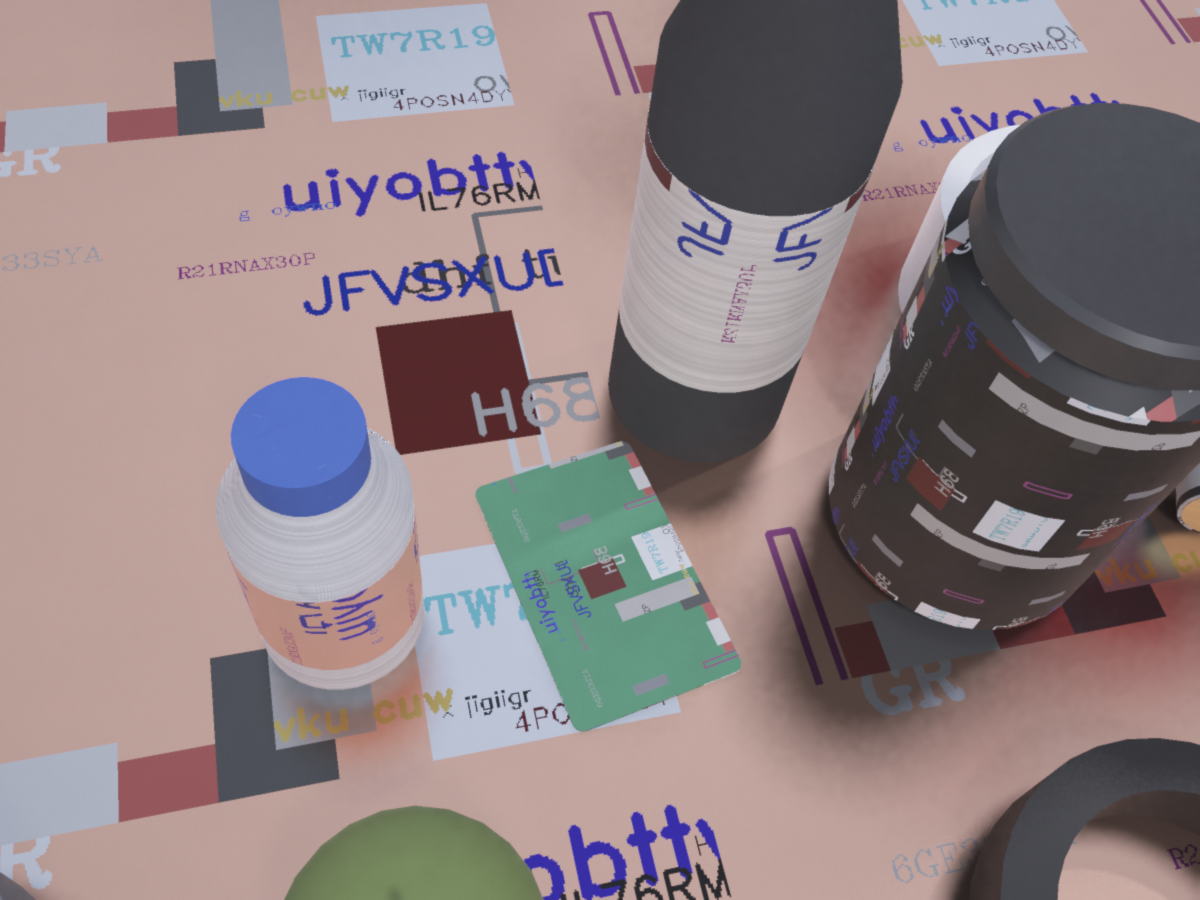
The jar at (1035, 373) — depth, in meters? I'd estimate 0.264 m.
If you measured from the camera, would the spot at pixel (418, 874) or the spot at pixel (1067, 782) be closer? It's the spot at pixel (418, 874).
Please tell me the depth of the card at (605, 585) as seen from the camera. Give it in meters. 0.359 m or so.
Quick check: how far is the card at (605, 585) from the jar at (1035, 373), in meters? approx 0.147 m
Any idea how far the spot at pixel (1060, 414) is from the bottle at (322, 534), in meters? About 0.171 m, straight-line.
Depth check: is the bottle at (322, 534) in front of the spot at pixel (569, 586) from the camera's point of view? Yep.
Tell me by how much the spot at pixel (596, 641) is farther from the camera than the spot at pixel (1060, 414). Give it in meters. By about 0.081 m.
